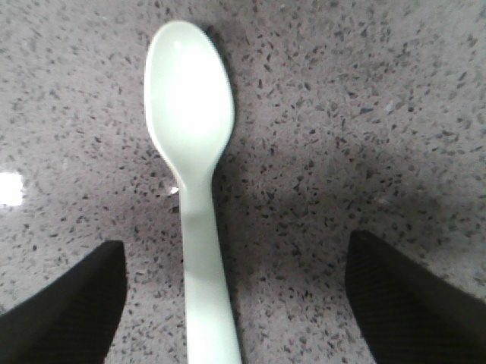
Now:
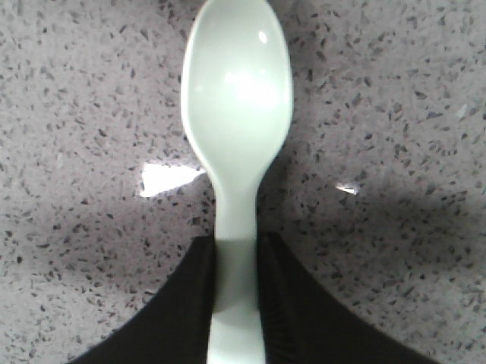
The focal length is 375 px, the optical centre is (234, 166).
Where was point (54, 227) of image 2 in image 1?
[61, 219]
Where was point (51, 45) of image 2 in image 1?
[57, 72]
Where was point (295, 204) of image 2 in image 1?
[256, 192]
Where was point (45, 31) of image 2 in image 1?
[52, 62]
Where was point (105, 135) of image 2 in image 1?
[100, 141]
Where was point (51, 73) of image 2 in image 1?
[57, 95]
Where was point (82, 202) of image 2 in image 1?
[83, 197]
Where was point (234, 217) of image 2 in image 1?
[200, 201]
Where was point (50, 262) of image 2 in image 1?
[59, 249]
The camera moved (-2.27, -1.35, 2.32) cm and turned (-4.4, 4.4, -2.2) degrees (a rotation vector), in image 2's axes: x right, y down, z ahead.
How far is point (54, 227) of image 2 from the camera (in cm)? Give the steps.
Same point in image 1: (61, 219)
Lens distortion: small
Without the rotation = (61, 219) rotated by (4.4, -4.4, 2.2) degrees = (25, 184)
Disparity in y = 184 − 227 = -43 px
Pixels from centre = 184 − 166 = 18 px
Depth = (focal length × move down − pixels from centre × move ahead) ÷ disparity = (375 × (-1.35) − 18 × 2.32) ÷ (-43) = (-506.25 − 41.76) ÷ (-43) = -548.01 ÷ (-43) = 12.7 cm
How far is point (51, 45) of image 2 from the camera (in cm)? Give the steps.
Same point in image 1: (57, 72)
Lens distortion: small
Without the rotation = (57, 72) rotated by (4.4, -4.4, 2.2) degrees = (20, 28)
Disparity in x = 20 − 51 = -31 px
Pixels from centre = 20 − 234 = -214 px
Depth = (focal length × move right − pixels from centre × move ahead) ÷ disparity = (375 × (-2.27) − (-214) × 2.32) ÷ (-31) = (-851.25 − (-496.48)) ÷ (-31) = -354.77 ÷ (-31) = 11.4 cm
